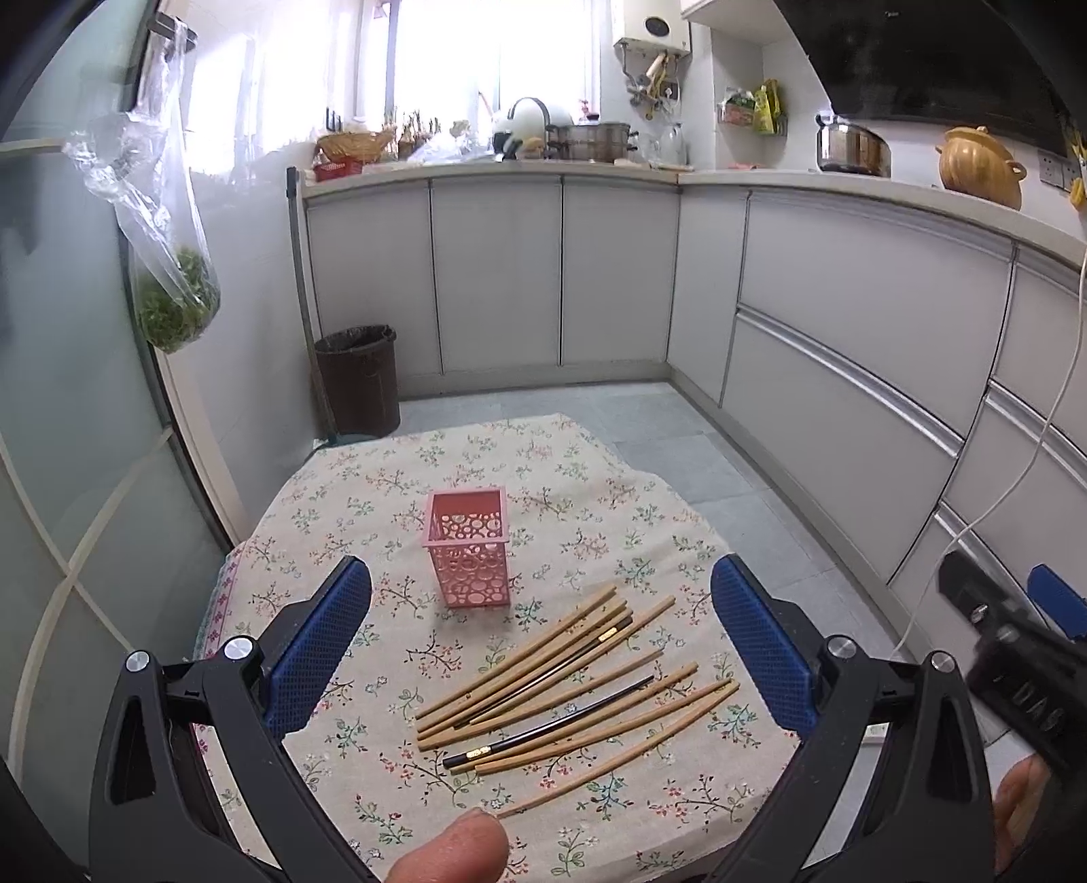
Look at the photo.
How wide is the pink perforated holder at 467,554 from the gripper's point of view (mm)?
72
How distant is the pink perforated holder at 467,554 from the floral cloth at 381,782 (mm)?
224
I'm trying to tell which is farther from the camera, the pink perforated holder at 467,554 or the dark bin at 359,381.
dark bin
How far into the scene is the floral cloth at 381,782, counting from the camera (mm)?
236
